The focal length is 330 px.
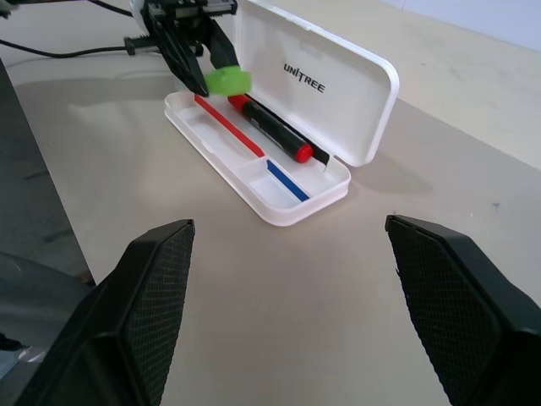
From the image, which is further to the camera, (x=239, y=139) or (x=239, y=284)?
(x=239, y=139)

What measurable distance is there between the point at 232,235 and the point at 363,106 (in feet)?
0.457

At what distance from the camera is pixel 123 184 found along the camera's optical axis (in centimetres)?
27.2

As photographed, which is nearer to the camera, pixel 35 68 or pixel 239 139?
pixel 239 139

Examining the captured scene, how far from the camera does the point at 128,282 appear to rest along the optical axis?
6.5 centimetres

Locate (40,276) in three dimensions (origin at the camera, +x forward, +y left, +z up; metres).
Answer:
(0.385, 0.263, -0.086)

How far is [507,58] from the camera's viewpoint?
0.561m

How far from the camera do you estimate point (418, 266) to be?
84 millimetres

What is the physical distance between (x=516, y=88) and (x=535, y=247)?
0.337 meters

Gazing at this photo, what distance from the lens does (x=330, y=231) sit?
0.824 ft

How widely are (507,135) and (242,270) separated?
1.157ft

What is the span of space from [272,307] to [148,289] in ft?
0.483

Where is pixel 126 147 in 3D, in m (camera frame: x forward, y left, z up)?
(0.308, 0.129, 0.051)

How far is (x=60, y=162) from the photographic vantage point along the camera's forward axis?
0.285 m

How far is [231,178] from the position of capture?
27.7 cm

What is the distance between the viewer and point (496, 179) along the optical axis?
1.026 feet

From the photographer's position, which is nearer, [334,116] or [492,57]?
[334,116]

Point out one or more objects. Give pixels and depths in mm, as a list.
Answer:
- red marker [270, 131]: 317 mm
